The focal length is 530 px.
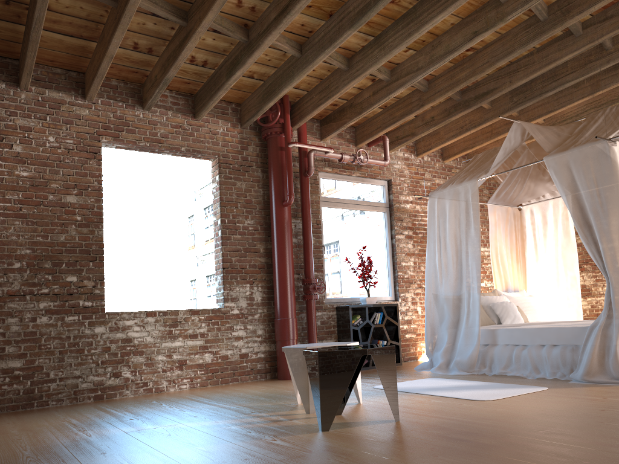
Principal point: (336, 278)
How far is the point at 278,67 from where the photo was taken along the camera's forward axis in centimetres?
575

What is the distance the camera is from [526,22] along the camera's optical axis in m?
5.26

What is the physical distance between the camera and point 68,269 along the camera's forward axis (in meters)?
5.29

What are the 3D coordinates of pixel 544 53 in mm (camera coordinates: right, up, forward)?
(2237, 2425, 5754)

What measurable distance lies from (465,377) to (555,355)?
0.92 metres

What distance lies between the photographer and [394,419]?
3.50 meters

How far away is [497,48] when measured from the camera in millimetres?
5539

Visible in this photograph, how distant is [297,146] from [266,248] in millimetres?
1464

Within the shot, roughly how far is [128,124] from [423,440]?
4709mm

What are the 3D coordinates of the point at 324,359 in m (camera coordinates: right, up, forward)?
(-0.07, -0.50, 3.28)

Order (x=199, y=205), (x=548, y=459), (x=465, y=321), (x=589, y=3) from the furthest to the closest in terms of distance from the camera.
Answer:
(x=199, y=205) → (x=465, y=321) → (x=589, y=3) → (x=548, y=459)

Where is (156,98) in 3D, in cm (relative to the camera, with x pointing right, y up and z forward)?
(-190, 190, 562)

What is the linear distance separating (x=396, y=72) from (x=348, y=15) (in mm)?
1353

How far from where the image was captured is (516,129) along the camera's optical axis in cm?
572

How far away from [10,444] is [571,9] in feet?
18.6

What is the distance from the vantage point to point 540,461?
2.35m

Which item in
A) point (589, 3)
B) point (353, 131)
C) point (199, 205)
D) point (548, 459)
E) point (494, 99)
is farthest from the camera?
point (199, 205)

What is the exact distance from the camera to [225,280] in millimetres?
6231

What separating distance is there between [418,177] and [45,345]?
18.2 ft

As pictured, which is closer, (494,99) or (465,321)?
(465,321)

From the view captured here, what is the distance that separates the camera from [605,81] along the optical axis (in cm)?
639

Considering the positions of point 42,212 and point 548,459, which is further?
point 42,212

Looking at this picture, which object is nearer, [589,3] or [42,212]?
[589,3]
